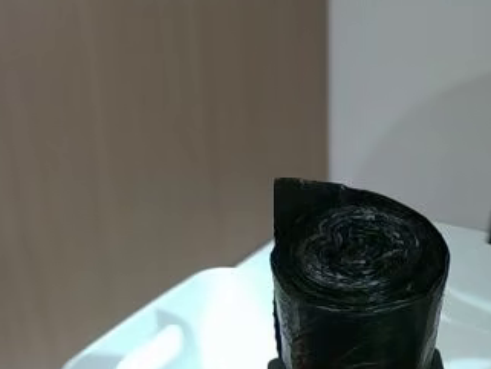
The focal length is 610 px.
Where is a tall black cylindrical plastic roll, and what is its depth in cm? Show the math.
Location: (357, 261)
Opposite edges: (278, 339), (434, 346)
Span in pixels = √((434 − 278)² + (346 − 339)²) = 156 px
True span ≈ 4.2 cm
Depth = focal length × true span / span in pixels = 610 × 4.2 / 156 = 16.4 cm
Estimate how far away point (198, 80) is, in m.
0.681
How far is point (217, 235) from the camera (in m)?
0.756
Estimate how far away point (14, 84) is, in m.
0.490
